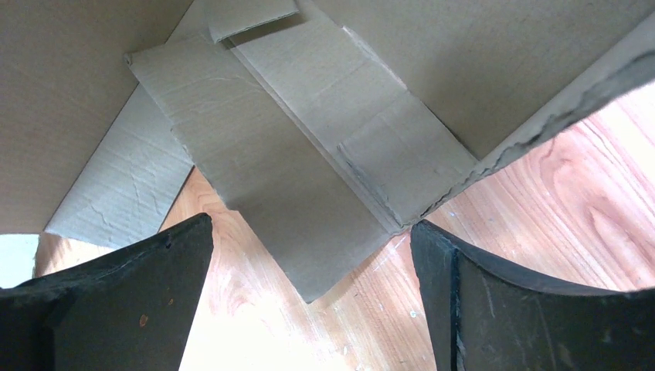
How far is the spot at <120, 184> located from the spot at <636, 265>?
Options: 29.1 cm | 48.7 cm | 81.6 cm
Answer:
29.1 cm
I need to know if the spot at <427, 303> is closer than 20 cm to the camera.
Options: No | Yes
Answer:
Yes
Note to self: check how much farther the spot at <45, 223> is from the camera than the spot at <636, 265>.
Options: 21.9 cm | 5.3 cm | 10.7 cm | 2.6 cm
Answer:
5.3 cm
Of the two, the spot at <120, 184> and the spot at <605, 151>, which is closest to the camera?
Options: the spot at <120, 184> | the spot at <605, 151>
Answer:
the spot at <605, 151>
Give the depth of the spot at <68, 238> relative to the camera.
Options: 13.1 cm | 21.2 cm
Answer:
21.2 cm
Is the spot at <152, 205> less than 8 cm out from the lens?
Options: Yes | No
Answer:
No
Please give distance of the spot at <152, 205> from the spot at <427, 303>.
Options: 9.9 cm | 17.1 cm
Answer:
17.1 cm
